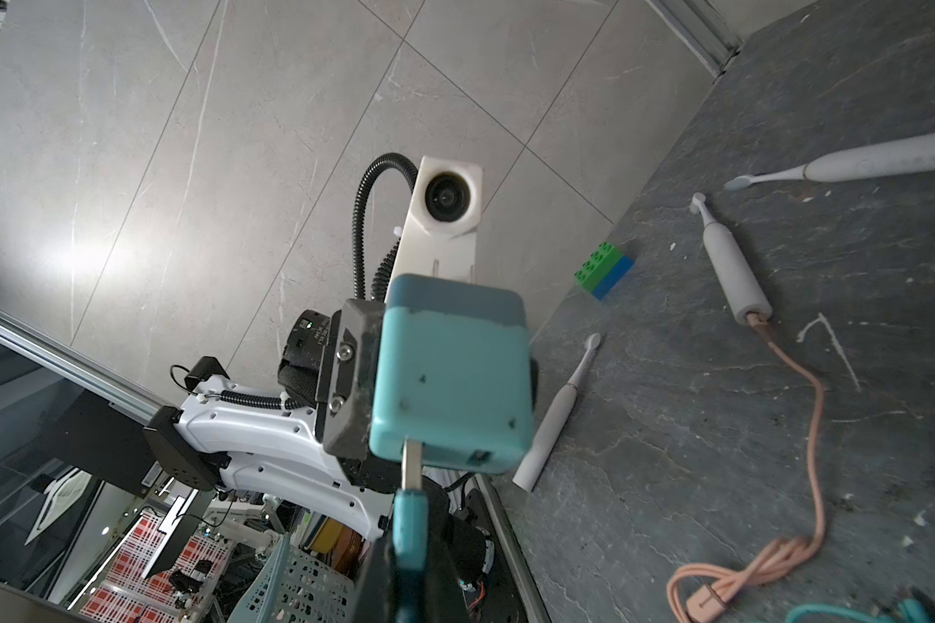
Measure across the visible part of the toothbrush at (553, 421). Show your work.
Actual span ~ 21.1 cm
Edges: (520, 487), (598, 333)
Span in the image = sqrt((598 - 520)**2 + (487 - 333)**2) = 173 px
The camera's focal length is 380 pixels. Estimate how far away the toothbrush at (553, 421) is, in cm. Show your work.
Depth = focal length * actual span / span in the image = 380 * 21.1 / 173 = 46.3 cm
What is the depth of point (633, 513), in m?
0.344
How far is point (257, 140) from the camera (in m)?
0.616
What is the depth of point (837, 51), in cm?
40.3
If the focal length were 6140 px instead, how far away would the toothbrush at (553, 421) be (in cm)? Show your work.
Depth = focal length * actual span / span in the image = 6140 * 21.1 / 173 = 748.9 cm
